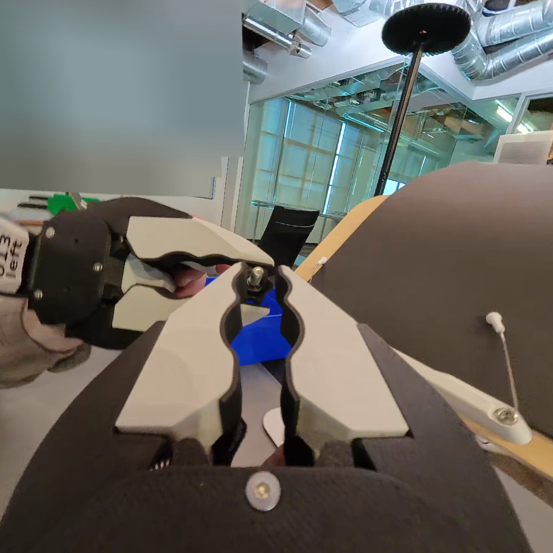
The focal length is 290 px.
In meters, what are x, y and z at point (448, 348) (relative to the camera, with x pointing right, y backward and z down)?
(0.150, -0.255, 0.066)

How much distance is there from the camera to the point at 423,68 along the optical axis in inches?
120.06

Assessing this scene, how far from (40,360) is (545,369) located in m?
0.413

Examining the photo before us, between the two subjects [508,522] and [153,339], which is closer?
[508,522]

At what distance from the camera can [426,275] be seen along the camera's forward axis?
315mm

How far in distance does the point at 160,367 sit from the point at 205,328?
1.9 centimetres

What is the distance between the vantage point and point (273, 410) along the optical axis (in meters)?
0.401

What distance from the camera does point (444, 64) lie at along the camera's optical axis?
10.290 ft

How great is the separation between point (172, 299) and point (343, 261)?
0.845 ft

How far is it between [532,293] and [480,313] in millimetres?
45

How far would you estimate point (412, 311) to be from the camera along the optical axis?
0.292 m

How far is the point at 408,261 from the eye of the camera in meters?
0.336

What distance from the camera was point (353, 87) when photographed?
4536 millimetres

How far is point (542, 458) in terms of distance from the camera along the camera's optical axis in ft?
0.630

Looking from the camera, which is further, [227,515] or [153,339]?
[153,339]

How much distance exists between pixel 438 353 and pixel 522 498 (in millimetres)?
274

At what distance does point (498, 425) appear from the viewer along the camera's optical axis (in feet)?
0.652

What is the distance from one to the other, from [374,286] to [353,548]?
30.5 centimetres

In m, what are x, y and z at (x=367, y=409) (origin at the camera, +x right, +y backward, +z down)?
(0.022, -0.067, 0.032)

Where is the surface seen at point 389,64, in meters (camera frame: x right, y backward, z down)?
(1.114, -3.059, -2.079)
